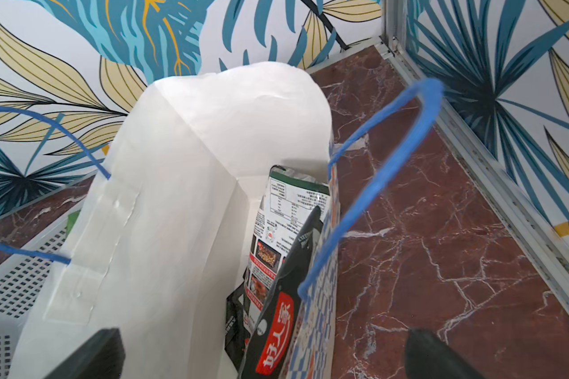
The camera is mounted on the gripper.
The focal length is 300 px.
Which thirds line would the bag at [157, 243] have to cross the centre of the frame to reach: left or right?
right
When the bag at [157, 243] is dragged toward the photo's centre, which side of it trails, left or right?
left
